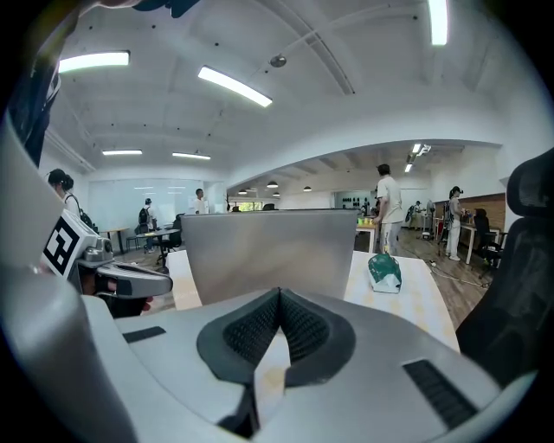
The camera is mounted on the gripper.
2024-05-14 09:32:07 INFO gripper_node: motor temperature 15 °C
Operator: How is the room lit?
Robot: It is brightly lit by long white ceiling lights.
Operator: How far is pixel (186, 163) from where the picture was taken? I need it in feet. A rough figure will do.
Robot: 15 feet
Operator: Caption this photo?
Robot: A gripper's view over a table in a bright, open room where several people are standing.
Operator: i need the depth for pixel (339, 112)
I need it in feet. A rough figure will do.
Robot: 8 feet
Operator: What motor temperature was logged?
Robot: The logged motor temperature was 15 °C.
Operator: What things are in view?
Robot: Gripper, grey panel, green and white packet, table, chairs, people, ceiling lights
